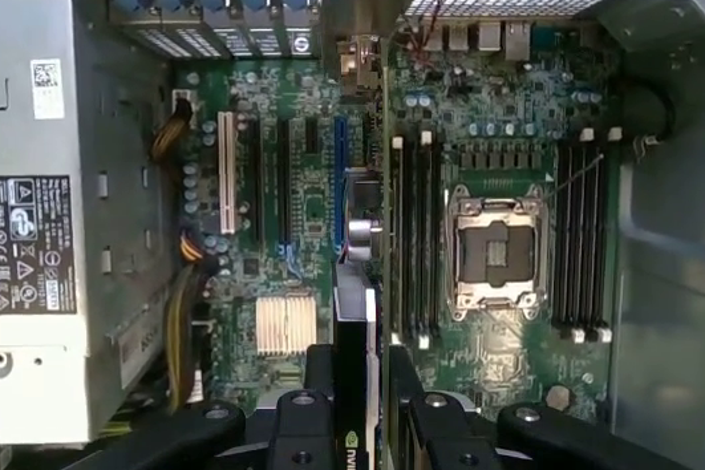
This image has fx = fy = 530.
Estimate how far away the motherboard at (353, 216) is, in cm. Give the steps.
Physical span ≈ 31.9 cm
Edge pixels: (179, 212), (613, 222)
Span in pixels = √((613 − 179)² + (222 − 212)²) = 434 px
Distance = focal length × physical span ÷ span in pixels = 530 × 31.9 ÷ 434 = 39.0 cm
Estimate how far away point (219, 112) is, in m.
0.362
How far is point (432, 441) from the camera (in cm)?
9.7
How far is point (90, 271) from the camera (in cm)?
24.9
